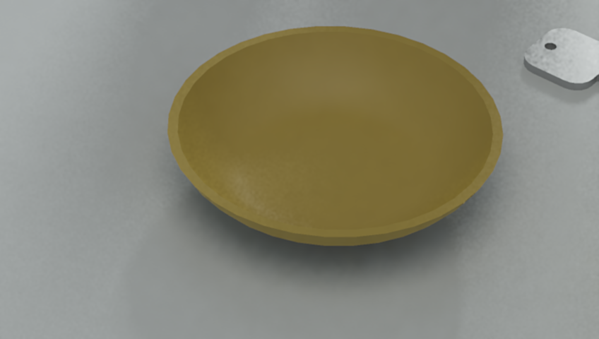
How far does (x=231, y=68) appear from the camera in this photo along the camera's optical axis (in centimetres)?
60.1

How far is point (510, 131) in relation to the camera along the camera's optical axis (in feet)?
1.993

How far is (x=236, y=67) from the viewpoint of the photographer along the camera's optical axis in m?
0.602

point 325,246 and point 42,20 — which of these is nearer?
point 325,246

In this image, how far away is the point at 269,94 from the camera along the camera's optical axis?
0.606 metres

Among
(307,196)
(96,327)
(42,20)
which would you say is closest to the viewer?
(96,327)

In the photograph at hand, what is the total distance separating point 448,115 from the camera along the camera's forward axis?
0.595 metres

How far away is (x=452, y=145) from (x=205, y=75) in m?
0.077

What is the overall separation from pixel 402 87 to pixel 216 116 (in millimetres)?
59

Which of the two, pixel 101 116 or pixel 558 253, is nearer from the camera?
pixel 558 253

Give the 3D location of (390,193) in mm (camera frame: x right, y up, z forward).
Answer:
(27, -7, 578)

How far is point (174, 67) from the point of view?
62.9 cm

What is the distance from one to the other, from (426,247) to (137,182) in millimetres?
89

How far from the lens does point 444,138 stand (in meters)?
0.592

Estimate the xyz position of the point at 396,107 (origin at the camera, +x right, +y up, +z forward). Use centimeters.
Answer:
(3.0, 1.9, 60.5)

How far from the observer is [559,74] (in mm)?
625

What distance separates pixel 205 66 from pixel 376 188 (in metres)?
0.065

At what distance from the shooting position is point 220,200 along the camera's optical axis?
549 mm

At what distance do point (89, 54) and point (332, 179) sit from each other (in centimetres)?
10.1

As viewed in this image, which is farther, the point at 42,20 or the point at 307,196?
the point at 42,20

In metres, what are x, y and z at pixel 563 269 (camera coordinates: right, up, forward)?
(0.075, -0.028, 0.560)

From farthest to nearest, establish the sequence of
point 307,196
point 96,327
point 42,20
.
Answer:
point 42,20 > point 307,196 > point 96,327

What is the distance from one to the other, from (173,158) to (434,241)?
0.278ft
